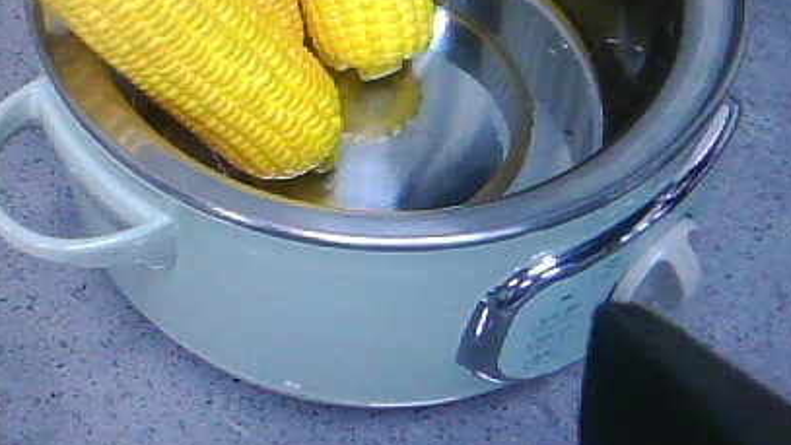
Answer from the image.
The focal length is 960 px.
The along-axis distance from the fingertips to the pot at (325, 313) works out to 145 mm.
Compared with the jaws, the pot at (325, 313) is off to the right.
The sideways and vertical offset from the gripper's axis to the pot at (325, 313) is 15 mm to the right and 84 mm down.
